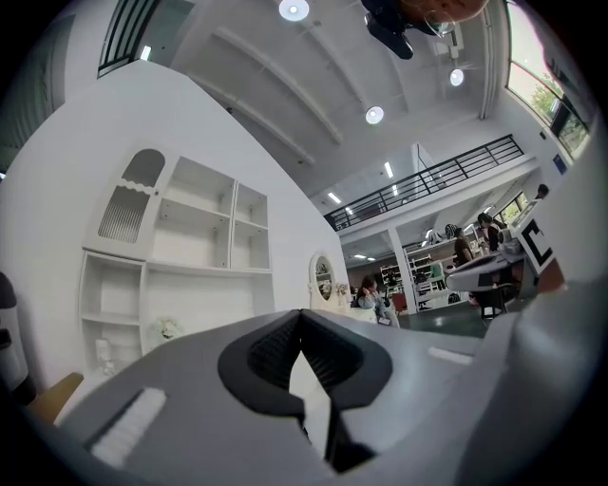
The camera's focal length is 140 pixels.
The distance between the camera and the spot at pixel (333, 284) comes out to 195 centimeters.
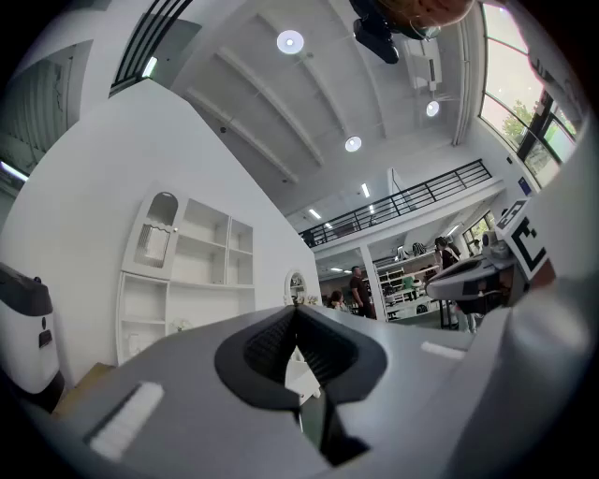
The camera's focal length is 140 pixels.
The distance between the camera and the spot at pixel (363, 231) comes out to 445 centimeters.
